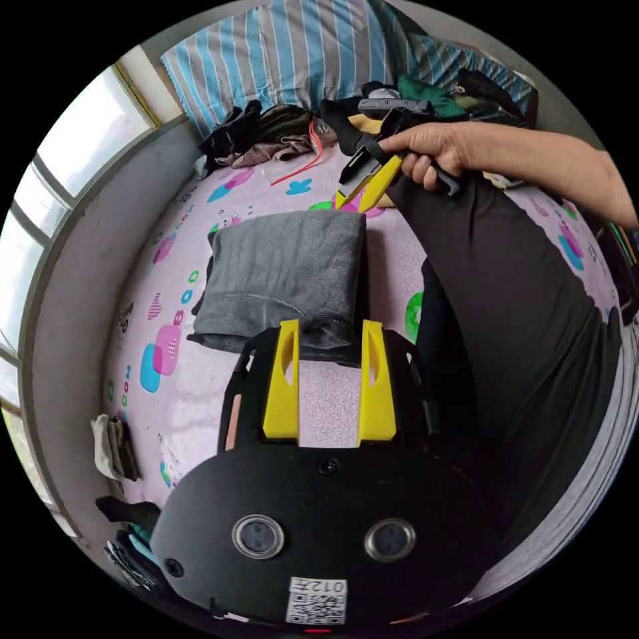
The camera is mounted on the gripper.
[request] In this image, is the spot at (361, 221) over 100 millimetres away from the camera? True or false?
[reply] True
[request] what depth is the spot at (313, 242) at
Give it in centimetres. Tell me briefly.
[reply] The spot at (313, 242) has a depth from the camera of 26.9 centimetres.
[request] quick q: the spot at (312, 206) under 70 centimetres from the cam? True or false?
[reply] True
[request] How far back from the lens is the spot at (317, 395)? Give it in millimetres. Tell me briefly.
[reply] Looking through the camera, the spot at (317, 395) is about 267 millimetres away.
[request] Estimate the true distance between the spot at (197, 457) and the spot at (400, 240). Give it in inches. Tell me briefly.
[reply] The distance separating the spot at (197, 457) and the spot at (400, 240) is roughly 23.5 inches.
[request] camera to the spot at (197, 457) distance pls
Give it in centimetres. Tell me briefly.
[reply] The distance between the lens and the spot at (197, 457) is 27.2 centimetres.
